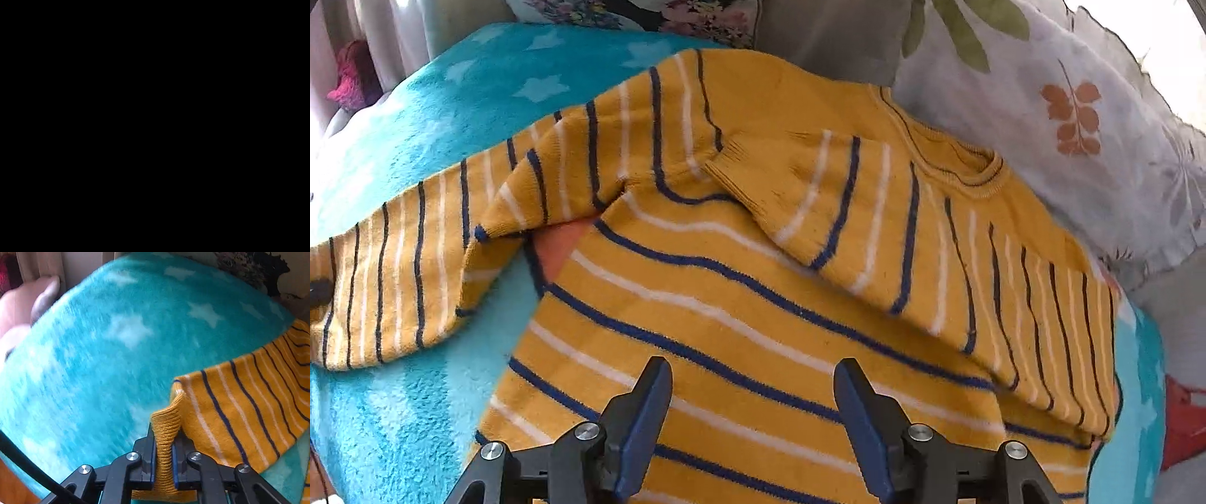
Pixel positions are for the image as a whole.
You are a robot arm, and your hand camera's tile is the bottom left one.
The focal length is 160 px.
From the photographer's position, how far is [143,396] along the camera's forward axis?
0.14m

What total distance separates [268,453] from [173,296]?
0.24 meters

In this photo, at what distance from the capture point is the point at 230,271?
26.4 cm

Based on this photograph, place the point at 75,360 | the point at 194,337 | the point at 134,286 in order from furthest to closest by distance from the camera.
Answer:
1. the point at 134,286
2. the point at 194,337
3. the point at 75,360

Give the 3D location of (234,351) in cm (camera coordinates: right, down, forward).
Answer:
(10.1, -3.5, 17.9)

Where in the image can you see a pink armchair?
(11, 315)

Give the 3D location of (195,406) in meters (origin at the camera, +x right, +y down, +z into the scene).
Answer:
(0.037, 0.026, 0.136)

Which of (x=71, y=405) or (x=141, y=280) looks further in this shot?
(x=141, y=280)

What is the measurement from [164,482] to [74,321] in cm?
19.3

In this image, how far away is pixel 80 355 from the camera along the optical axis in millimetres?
150

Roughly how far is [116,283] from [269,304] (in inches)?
12.63

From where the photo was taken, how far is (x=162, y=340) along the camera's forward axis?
0.17 meters

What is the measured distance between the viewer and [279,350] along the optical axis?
189 millimetres

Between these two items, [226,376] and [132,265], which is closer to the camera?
[226,376]

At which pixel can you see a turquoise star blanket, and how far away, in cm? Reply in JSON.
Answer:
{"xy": [115, 346], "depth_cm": 15.9}

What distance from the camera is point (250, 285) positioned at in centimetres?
27.0

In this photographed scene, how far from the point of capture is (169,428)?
0.323 feet

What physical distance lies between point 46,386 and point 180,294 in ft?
0.71

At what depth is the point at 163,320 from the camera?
0.18 metres
